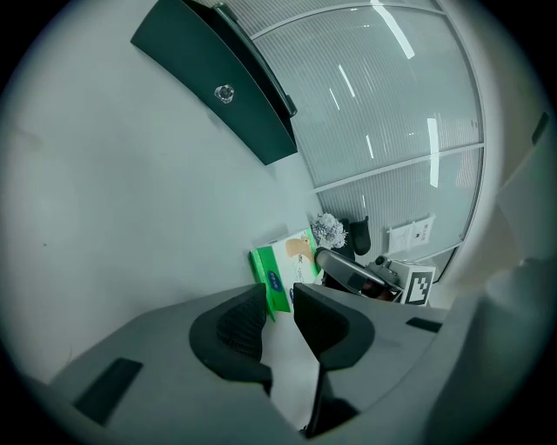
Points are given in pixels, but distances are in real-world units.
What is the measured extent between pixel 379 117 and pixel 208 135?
39.53 inches

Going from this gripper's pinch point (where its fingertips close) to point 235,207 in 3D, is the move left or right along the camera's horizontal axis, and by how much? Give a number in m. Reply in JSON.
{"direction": "left", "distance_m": 0.051}

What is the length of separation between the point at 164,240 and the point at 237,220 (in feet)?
0.23

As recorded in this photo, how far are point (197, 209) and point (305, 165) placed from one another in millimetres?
884

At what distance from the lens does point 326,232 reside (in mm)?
385

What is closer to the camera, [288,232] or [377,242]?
[288,232]

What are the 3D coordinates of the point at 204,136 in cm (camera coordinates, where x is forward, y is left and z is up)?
(10.7, 7.3, 8.5)

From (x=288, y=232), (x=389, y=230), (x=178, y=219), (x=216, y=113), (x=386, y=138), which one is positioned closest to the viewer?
(x=178, y=219)

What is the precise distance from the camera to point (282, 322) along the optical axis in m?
0.14

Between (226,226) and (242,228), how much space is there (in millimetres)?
20

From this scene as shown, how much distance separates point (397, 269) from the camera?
0.546 feet

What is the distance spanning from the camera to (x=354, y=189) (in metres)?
0.88

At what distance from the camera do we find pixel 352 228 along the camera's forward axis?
0.89 m

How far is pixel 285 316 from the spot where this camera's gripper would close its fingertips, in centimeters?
8.5

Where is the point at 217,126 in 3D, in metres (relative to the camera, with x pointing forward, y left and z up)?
(0.125, 0.071, 0.111)

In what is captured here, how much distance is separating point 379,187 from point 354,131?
440mm

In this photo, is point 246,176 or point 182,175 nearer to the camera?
point 182,175

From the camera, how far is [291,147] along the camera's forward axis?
7.08 inches

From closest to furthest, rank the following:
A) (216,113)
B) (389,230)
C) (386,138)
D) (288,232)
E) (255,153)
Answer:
(216,113), (255,153), (288,232), (386,138), (389,230)

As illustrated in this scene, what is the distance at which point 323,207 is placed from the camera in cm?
101.0

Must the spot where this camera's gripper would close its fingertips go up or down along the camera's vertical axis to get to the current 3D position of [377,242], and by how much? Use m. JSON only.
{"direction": "down", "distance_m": 0.140}

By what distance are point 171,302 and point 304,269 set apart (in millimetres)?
139

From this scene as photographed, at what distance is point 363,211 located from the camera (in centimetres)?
95.6

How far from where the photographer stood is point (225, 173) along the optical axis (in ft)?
0.41

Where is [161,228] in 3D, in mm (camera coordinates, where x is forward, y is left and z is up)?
(63, 69, -4)

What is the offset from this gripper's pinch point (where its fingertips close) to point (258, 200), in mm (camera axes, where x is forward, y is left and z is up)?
(61, 34, 82)

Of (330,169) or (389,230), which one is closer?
(330,169)
